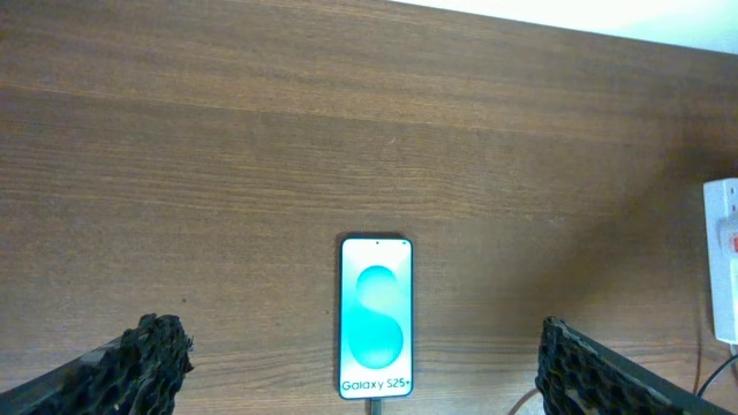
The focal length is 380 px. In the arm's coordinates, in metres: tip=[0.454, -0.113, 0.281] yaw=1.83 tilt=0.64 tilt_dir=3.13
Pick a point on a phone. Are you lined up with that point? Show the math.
Phone: at (375, 327)
Spot straight below the gripper: (309, 286)
Error right in the image: about 0.066 m
Error up in the image: about -0.040 m
Image right, in the arm's axes = (cos(yaw), sin(yaw)) = (cos(1.83), sin(1.83)) = (-0.256, 0.967)
Image up, in the arm's axes = (-sin(yaw), cos(yaw)) = (-0.967, -0.256)
Move = error right * image right + error up * image up = 0.066 * (-0.256, 0.967) + (-0.040) * (-0.967, -0.256) = (0.022, 0.074) m
New position = tip + move = (0.454, -0.113) + (0.022, 0.074) = (0.476, -0.039) m
Length of the move = sqrt(0.022^2 + 0.074^2) = 0.077 m
Lined up (within 0.02 m)? 0.077 >= 0.02, so no
